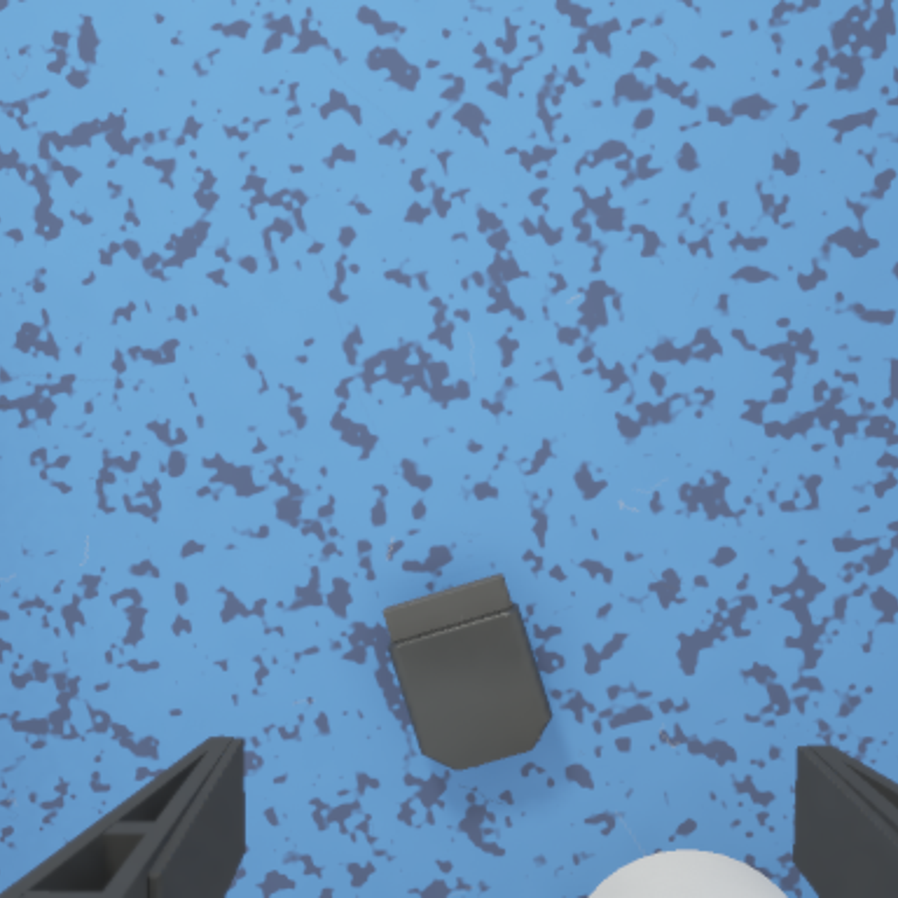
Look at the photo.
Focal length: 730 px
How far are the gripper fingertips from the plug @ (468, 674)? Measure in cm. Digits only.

5.6

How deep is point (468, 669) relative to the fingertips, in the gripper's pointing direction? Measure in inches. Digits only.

2.2

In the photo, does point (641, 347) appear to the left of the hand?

no

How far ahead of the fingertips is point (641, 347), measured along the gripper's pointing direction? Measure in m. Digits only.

0.066

